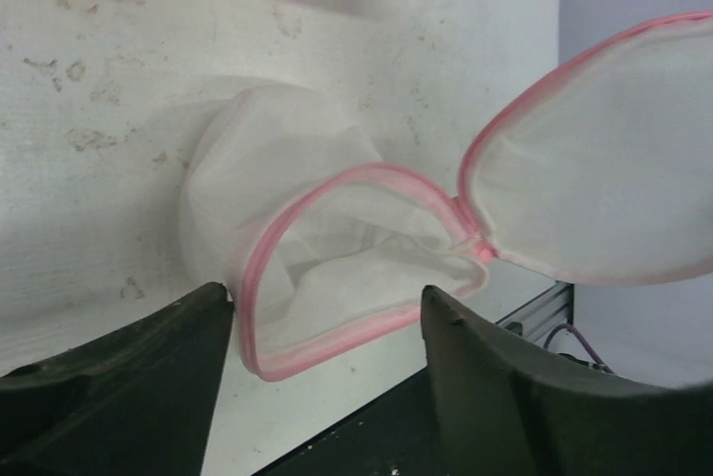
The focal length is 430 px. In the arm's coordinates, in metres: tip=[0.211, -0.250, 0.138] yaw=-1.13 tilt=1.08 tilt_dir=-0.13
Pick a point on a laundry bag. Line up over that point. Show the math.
Laundry bag: pixel (609, 169)
Going straight down, the gripper lands at: (164, 263)
Offset right in the image ≈ 0.146 m
Offset up in the image ≈ 0.052 m
Image right, in the arm's axes = (cos(yaw), sin(yaw)) = (cos(-1.13), sin(-1.13)) = (0.427, -0.904)
Image up, in the arm's axes = (-sin(yaw), cos(yaw)) = (0.904, 0.427)
Move = offset right × image right + offset up × image up = 0.146 × (0.427, -0.904) + 0.052 × (0.904, 0.427) = (0.109, -0.110) m
Goal = tip + move = (0.211, -0.250) + (0.109, -0.110) = (0.320, -0.360) m
Distance to move = √(0.109² + (-0.110)²) = 0.155 m
Lined up before moving (within 0.02 m)? 0.155 ≥ 0.02, so no
